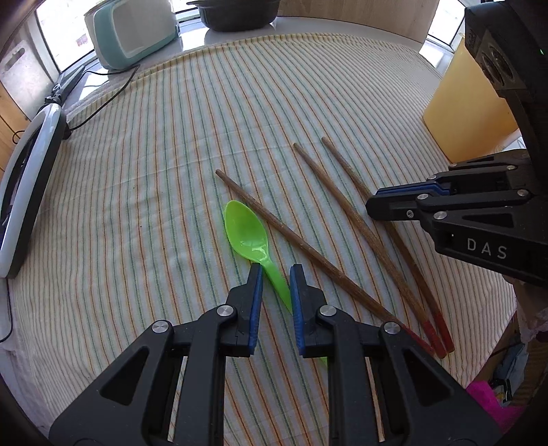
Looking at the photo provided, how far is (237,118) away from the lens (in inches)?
6.78

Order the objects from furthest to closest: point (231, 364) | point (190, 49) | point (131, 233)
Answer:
point (190, 49) > point (131, 233) > point (231, 364)

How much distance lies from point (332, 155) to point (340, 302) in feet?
0.370

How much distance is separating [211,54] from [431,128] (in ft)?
0.985

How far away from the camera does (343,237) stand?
13.9 centimetres

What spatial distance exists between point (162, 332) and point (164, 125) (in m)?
0.179

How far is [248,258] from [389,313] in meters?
0.103

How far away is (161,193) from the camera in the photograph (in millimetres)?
143

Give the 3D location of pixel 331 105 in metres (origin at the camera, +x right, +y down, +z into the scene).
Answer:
(0.057, -0.113, 0.187)

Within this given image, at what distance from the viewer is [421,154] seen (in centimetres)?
17.5

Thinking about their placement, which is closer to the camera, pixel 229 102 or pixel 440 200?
pixel 440 200

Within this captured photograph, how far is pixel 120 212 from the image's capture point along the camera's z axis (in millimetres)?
134

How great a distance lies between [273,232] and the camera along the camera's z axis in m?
0.138

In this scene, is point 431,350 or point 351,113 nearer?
point 431,350

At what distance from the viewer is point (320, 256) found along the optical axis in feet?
0.428

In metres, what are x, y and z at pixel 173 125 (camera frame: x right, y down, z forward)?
(-0.094, -0.086, 0.167)

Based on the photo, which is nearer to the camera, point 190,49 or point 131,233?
point 131,233

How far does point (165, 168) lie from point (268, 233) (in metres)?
0.097

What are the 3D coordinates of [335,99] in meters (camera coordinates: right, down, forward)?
(0.063, -0.123, 0.191)

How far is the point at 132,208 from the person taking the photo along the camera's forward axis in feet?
0.448

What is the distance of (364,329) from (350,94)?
0.745 ft

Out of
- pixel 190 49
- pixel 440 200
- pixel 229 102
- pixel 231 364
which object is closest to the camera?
pixel 440 200

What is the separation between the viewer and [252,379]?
10.3 cm
